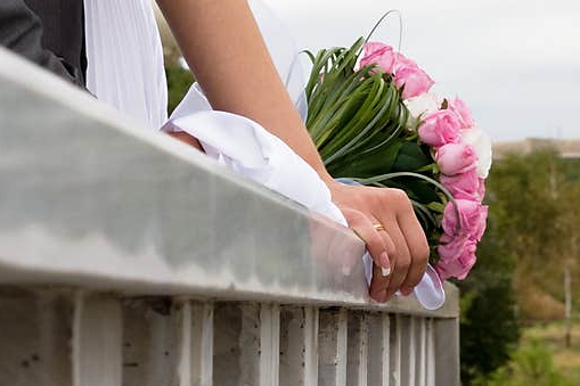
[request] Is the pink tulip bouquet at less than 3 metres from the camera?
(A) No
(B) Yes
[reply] (B)
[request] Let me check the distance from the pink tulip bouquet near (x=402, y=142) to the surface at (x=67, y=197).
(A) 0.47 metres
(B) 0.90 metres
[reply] (B)
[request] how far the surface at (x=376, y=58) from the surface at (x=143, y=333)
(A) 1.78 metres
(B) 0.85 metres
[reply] (B)
